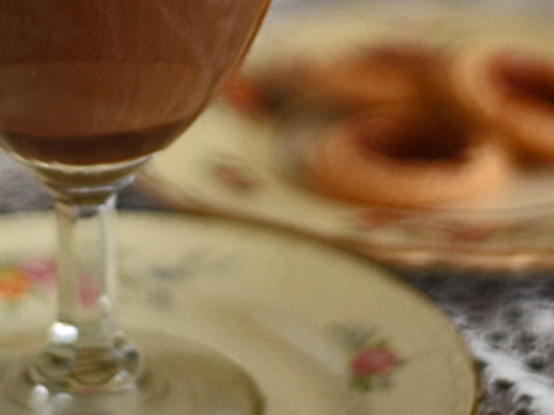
true length of the golden brown cookie near (x=404, y=161):
4.5 cm.
true length of the glass stem near (x=85, y=305):
3.7 cm.
the glass stem near (x=85, y=305) width:
1.1 cm.
the glass stem near (x=85, y=305) z-depth:
43.0 cm.
